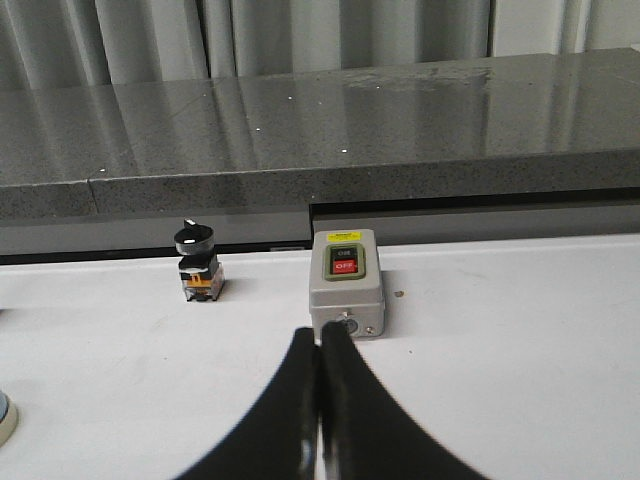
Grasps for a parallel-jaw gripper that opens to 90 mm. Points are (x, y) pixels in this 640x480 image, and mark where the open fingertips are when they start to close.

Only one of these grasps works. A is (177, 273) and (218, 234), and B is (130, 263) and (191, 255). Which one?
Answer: A

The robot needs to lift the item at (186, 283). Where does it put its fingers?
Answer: [[166, 259], [228, 246]]

